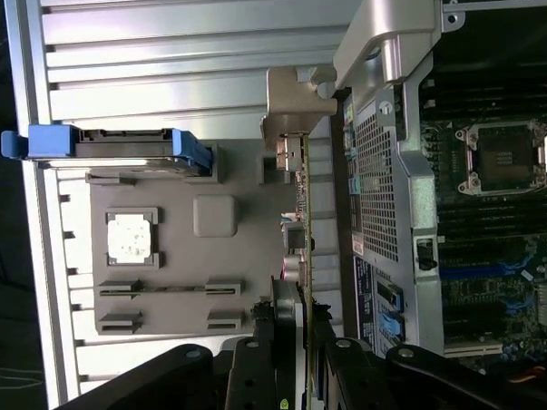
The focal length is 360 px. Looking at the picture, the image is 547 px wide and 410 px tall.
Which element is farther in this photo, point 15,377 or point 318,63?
point 15,377

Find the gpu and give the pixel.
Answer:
[304, 218]

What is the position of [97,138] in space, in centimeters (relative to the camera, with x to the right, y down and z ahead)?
(-11.3, -4.3, 22.9)

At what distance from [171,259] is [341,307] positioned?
190 mm

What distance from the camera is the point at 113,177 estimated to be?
1.105ft

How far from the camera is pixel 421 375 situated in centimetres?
9.2

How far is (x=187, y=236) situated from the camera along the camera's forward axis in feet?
1.249

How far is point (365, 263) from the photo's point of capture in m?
0.373

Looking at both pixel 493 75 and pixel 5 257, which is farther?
pixel 5 257

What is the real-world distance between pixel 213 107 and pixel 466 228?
29.6 cm

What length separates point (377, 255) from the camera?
295 millimetres

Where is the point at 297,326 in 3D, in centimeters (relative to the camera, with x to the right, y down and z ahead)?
(0.9, 4.6, 13.6)

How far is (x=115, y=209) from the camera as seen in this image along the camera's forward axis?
0.366 meters

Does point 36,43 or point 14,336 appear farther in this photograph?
point 14,336

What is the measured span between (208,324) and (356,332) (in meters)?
0.157

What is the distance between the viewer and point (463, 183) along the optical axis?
1.216ft

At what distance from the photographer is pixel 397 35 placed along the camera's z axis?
0.728 ft

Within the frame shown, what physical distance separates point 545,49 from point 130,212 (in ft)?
1.395
